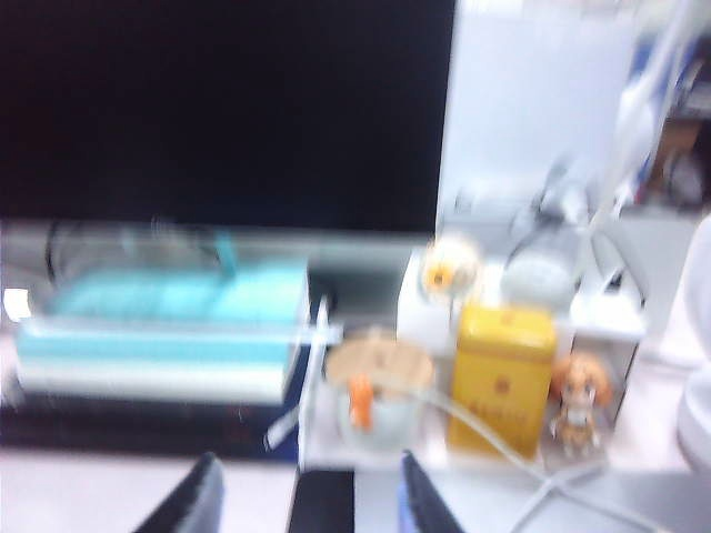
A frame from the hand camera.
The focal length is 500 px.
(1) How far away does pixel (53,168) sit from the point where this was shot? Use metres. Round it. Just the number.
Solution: 0.48
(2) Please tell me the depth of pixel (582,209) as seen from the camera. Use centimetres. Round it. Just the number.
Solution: 61
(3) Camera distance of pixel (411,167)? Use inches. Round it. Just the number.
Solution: 19
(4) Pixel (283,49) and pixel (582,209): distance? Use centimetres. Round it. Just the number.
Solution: 40
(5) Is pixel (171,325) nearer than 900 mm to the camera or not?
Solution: yes
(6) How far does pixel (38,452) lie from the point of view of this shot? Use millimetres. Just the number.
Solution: 473
